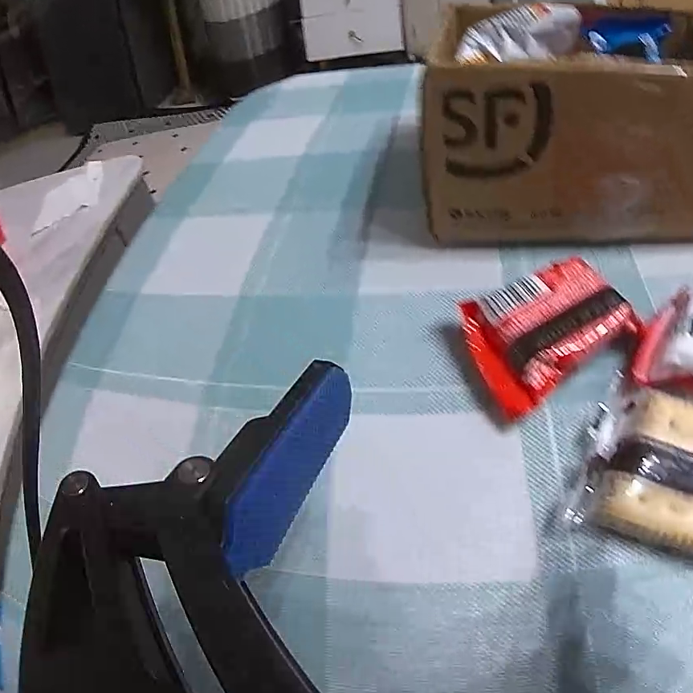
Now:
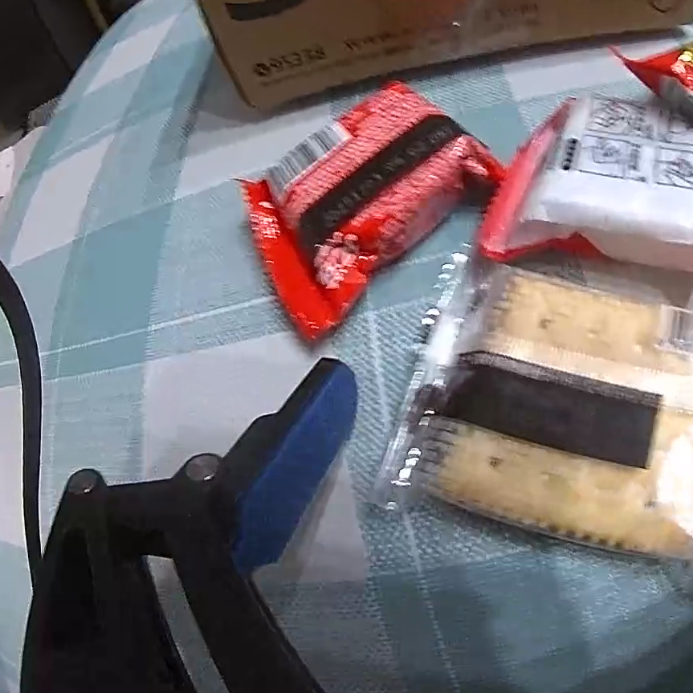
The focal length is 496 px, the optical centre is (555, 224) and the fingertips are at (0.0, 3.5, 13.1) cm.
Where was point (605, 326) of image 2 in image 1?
out of view
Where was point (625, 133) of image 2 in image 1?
out of view
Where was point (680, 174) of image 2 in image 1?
out of view
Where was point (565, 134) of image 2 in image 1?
[689, 311]
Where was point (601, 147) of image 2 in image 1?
out of view
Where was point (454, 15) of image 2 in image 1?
[607, 209]
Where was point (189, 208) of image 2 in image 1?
[377, 304]
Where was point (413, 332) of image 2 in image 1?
[582, 422]
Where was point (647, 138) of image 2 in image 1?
out of view
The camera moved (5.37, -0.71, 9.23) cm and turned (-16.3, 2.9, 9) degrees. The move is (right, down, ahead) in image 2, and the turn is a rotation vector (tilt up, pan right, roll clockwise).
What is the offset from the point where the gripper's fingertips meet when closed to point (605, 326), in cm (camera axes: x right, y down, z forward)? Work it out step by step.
Match in image 1: out of view, so can't triangulate
Estimated depth ≈ 12.3 cm
Right of the camera = (x - centre x) · depth / focal length = (605 - 555) · 12.3 / 496 = 1.2 cm
Down from the camera = (y - centre y) · depth / focal length = (326 - 224) · 12.3 / 496 = 2.5 cm
From the fingertips = (right, down, depth) - fingertips = (1.2, 2.5, 12.3) - (0.0, 3.5, 13.1) = (1.2, -1.0, -0.8) cm
Between the fingers? maybe
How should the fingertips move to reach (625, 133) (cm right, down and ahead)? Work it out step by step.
Match in image 1: out of view, so can't triangulate
Estimated depth ≈ 15.3 cm
Right of the camera = (x - centre x) · depth / focal length = (625 - 555) · 15.3 / 496 = 2.2 cm
Down from the camera = (y - centre y) · depth / focal length = (133 - 224) · 15.3 / 496 = -2.8 cm
From the fingertips = (right, down, depth) - fingertips = (2.2, -2.8, 15.3) - (0.0, 3.5, 13.1) = (2.2, -6.3, 2.2) cm
Between the fingers? no
